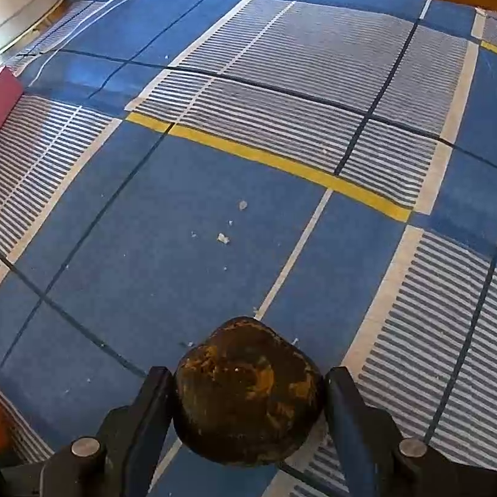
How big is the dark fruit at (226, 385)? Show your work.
True size ~ 4.6 cm
Edge pixels: (185, 355), (303, 442)
Size in the image = sqrt((303 - 185)**2 + (442 - 355)**2) = 147 px
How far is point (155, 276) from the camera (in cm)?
15.6
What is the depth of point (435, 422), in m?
0.11
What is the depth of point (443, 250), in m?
0.14
